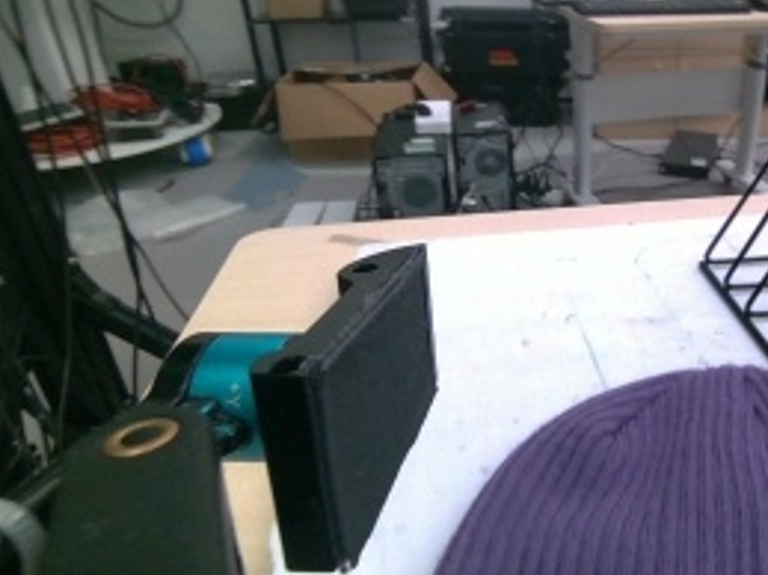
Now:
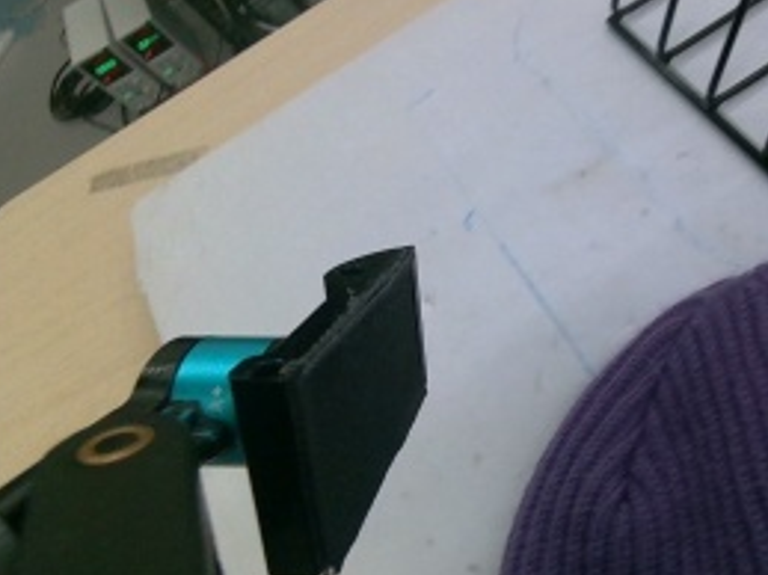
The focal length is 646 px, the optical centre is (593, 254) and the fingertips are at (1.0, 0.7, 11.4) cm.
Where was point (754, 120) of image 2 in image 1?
[766, 329]
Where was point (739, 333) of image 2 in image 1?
[719, 386]
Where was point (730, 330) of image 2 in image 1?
[714, 384]
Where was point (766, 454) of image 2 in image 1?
[714, 455]
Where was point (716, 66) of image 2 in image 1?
[747, 300]
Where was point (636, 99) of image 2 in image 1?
[701, 300]
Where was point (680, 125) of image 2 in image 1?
[723, 320]
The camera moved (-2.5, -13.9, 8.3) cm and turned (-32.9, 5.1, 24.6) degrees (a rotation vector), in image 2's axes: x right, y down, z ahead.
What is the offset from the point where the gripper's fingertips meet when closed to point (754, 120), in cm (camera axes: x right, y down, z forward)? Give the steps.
In image 1: (766, 329)
Lens distortion: small
With the camera's turn undone = (766, 329) rotated by (32.9, -5.1, -24.6) degrees = (656, -131)
Shift in y = -131 - 120 = -251 px
Pixels from centre = -131 - 254 = -385 px
Depth = (focal length * move down - pixels from centre * move ahead) / shift = (646 * (-13.9) - (-385) * 8.3) / (-251) = (-8979.4 - (-3195.5)) / (-251) = -5783.9 / (-251) = 23.0 cm
Right of the camera = (x - centre x) * depth / focal length = (754 - 593) * 23.0 / 646 = 5.7 cm
Down from the camera = (y - centre y) * depth / focal length = (120 - 254) * 23.0 / 646 = -4.8 cm
Offset = (right, down, depth) - fingertips = (5.7, -4.8, 23.0) - (1.0, 0.7, 11.4) = (4.7, -5.5, 11.6) cm
Between the fingers? no
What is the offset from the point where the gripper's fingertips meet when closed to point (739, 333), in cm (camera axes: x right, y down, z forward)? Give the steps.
In image 1: (719, 386)
Lens distortion: small
With the camera's turn undone = (719, 386) rotated by (32.9, -5.1, -24.6) degrees = (629, -44)
Shift in y = -44 - 333 = -377 px
Pixels from centre = -44 - 254 = -298 px
Depth = (focal length * move down - pixels from centre * move ahead) / shift = (646 * (-13.9) - (-298) * 8.3) / (-377) = (-8979.4 - (-2473.4)) / (-377) = -6506 / (-377) = 17.3 cm
Right of the camera = (x - centre x) * depth / focal length = (739 - 593) * 17.3 / 646 = 3.9 cm
Down from the camera = (y - centre y) * depth / focal length = (333 - 254) * 17.3 / 646 = 2.1 cm
Offset = (right, down, depth) - fingertips = (3.9, 2.1, 17.3) - (1.0, 0.7, 11.4) = (2.9, 1.4, 5.9) cm
Between the fingers? no
